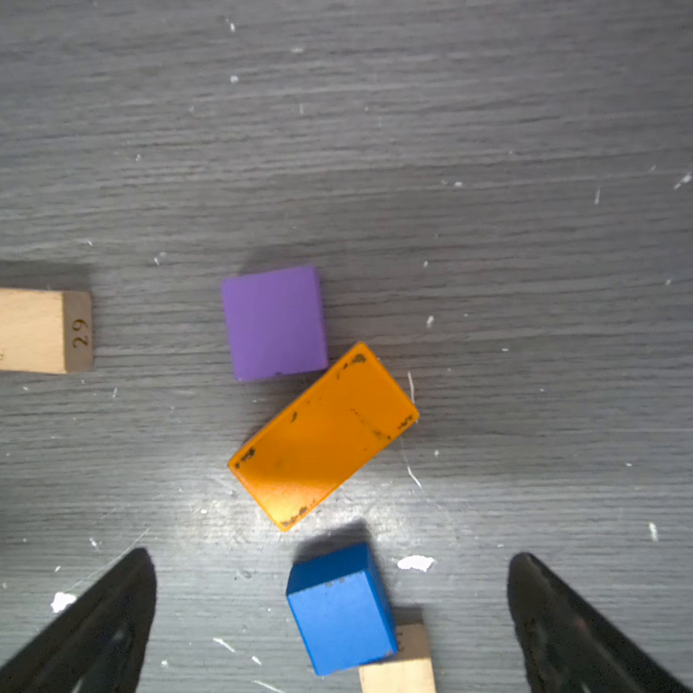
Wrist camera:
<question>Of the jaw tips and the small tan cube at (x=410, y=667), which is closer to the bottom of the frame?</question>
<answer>The small tan cube at (x=410, y=667)</answer>
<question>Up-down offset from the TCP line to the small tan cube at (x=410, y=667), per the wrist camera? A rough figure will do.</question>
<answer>Down by 60 millimeters</answer>
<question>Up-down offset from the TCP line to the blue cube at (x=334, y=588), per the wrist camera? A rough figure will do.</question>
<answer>Down by 35 millimeters</answer>
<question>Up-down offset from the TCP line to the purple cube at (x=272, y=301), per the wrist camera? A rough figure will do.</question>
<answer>Up by 47 millimeters</answer>
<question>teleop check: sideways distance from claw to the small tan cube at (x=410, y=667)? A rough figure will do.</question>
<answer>Right by 28 millimeters</answer>
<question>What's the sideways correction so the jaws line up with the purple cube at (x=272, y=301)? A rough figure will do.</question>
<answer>Left by 17 millimeters</answer>
